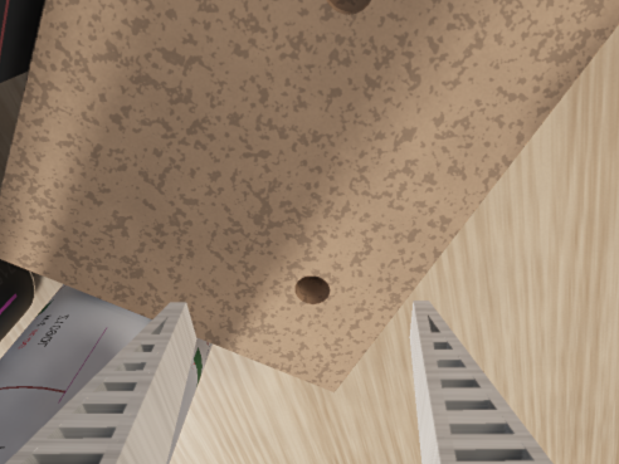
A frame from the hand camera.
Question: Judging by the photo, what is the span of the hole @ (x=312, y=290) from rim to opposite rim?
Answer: 1.2 cm.

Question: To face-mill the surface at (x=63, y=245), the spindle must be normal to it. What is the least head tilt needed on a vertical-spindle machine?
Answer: 0 degrees.

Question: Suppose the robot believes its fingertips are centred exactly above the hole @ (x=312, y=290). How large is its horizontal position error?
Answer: 1.1 cm.

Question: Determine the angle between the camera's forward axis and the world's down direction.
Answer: 31 degrees.

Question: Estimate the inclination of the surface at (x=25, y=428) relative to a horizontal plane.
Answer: 90 degrees.

